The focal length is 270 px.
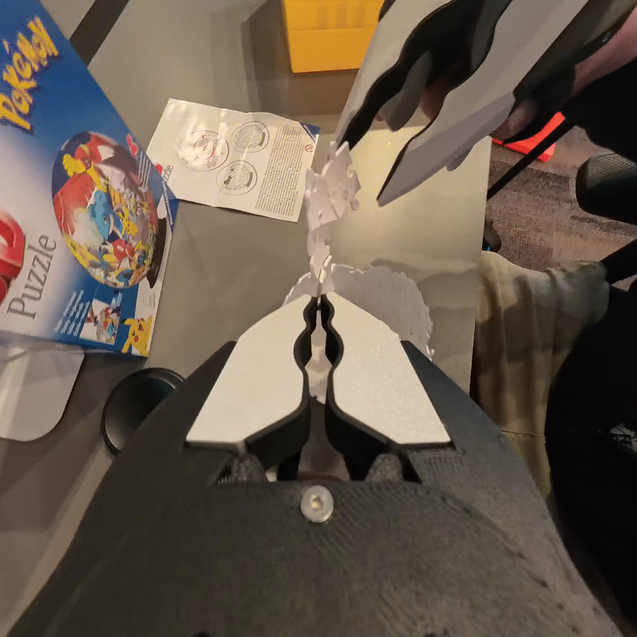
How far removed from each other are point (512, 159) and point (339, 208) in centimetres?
155.7

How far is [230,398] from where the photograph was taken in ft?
0.241

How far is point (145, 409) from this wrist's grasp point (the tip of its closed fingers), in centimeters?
22.4

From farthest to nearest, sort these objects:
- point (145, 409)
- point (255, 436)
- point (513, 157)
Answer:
point (513, 157)
point (145, 409)
point (255, 436)

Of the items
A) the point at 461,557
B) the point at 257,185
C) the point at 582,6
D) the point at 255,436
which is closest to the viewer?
the point at 461,557

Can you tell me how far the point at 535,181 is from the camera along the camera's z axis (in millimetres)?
1204

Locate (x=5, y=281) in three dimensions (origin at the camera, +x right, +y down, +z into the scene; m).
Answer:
(-0.171, -0.020, 0.146)

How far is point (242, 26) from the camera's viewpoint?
1.310 feet

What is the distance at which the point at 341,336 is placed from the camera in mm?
96

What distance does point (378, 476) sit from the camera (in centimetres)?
5.6

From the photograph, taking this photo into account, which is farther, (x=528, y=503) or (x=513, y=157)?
(x=513, y=157)

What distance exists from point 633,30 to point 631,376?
24.0 cm

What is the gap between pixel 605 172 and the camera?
0.269 metres

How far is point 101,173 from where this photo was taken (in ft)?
0.681

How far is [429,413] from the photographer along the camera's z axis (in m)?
0.070

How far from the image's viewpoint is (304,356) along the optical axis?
101 mm

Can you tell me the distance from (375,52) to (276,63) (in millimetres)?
362

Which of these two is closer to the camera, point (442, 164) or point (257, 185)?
point (442, 164)

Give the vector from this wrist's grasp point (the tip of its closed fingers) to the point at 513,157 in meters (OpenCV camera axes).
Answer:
(0.901, -0.733, 1.090)

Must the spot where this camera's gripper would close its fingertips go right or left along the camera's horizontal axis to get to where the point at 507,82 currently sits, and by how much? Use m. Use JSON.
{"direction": "right", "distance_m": 0.077}

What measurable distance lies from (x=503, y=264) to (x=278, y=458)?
0.424 meters

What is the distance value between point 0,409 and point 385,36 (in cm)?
43.0

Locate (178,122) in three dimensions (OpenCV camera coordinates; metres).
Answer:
(-0.185, -0.260, 0.354)

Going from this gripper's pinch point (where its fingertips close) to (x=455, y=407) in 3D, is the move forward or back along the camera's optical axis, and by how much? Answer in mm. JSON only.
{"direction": "back", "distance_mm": 72}

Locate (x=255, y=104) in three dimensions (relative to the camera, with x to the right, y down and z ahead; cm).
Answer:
(-8.6, -29.3, 36.6)

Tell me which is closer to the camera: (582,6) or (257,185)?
(582,6)

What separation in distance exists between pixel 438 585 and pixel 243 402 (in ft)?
0.174
